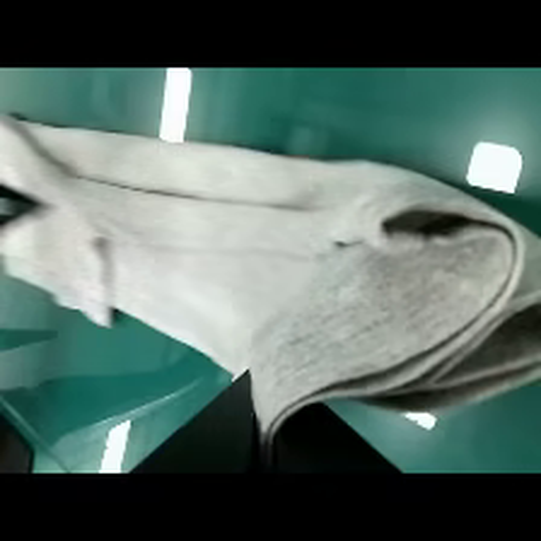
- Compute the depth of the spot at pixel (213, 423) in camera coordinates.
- 12.5cm, roughly.
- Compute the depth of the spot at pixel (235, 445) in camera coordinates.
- 11.6cm, roughly.
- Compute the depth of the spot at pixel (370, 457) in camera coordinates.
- 11.3cm, roughly.
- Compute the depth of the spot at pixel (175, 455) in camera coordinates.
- 11.0cm, roughly.
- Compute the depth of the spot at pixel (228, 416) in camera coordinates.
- 12.9cm, roughly.
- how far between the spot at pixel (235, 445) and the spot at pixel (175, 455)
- approx 1.4cm
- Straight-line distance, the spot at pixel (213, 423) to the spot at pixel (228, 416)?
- They're about 0.5cm apart.
